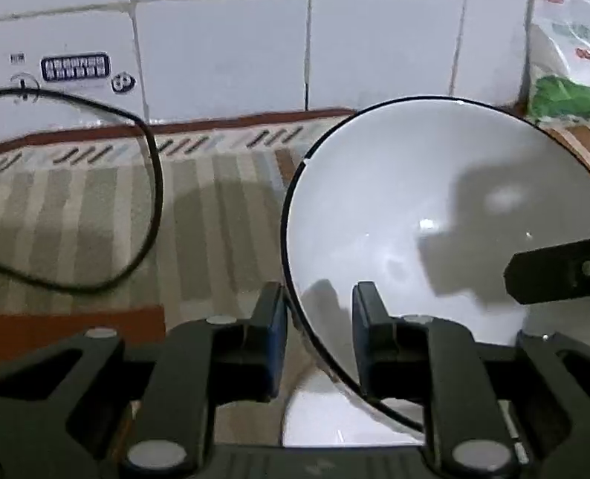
Is pixel [448, 242] in front of pixel [440, 344], as seen from the camera?
no
Seen from the camera, which is farther off, pixel [188, 311] or pixel [354, 216]? Tell me briefly.
Pixel [188, 311].
how far between pixel [448, 242] and pixel [188, 311]
Tell me briefly.
I get 19.4 cm.
Depth of pixel [4, 44] from the viewer? Tell me briefly.
About 40.8 cm.
100 cm — is pixel [424, 76] closer than that to the camera?
yes
What's the range from the camera to pixel [452, 376]? Tell me briefly.
The depth is 8.4 cm.
